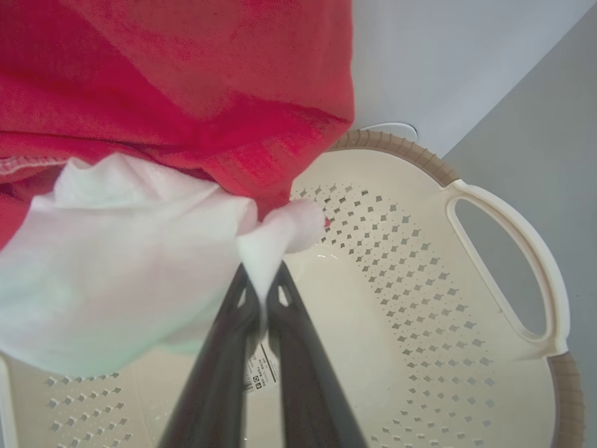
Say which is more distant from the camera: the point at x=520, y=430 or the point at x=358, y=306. The point at x=358, y=306, I'd say.
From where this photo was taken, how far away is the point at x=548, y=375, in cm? 18.0 centimetres or so.
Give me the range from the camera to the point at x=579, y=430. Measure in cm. Its depth is about 16.0 centimetres.
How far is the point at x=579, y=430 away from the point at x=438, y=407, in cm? About 8.6 centimetres apart.
